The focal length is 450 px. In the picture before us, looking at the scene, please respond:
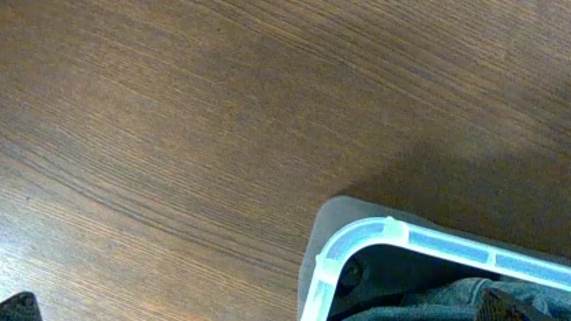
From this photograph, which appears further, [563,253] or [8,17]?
[563,253]

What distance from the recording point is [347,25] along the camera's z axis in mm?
319

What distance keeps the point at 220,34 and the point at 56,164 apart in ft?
0.513

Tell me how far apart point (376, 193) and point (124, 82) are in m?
0.204

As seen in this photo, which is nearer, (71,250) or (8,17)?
(8,17)

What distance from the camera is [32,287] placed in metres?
0.338

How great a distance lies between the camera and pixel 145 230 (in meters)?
0.335

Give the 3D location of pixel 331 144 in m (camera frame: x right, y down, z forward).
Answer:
(0.033, -0.012, 0.332)

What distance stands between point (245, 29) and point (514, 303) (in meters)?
0.270

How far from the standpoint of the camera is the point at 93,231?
0.333m

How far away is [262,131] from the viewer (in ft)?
1.076

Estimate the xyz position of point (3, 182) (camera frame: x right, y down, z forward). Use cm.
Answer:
(-21.4, 1.7, 32.4)

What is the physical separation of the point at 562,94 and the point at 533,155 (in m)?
0.048

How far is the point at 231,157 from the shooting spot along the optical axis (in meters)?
0.330

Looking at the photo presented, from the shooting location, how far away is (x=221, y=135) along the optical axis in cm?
32.7

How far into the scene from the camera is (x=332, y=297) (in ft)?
0.735

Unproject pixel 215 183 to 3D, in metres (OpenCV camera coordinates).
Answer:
(-0.053, 0.017, 0.332)

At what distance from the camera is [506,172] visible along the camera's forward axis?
1.120 ft

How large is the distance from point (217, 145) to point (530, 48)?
23.8cm

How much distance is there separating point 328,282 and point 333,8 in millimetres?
199
